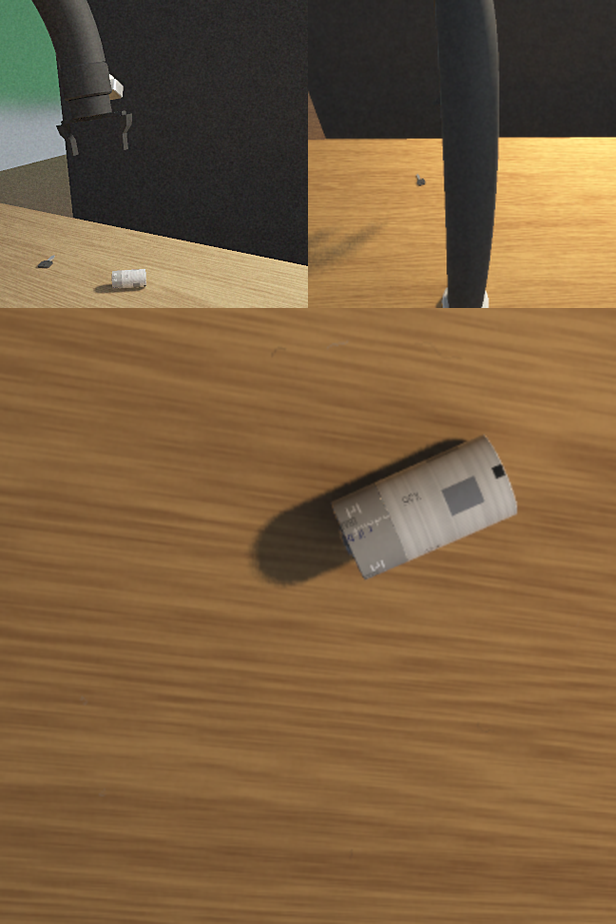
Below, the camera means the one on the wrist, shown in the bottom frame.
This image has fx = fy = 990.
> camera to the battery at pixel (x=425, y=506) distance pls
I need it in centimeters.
I'd say 28.7 cm.
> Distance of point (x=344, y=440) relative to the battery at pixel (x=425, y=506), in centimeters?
Somewhere around 3.4 cm.
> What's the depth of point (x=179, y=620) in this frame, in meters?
Somewhere near 0.323 m.
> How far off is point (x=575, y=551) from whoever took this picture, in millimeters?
Point (x=575, y=551) sits about 331 mm away.
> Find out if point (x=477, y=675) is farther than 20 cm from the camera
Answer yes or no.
yes
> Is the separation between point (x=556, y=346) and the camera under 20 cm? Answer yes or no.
no
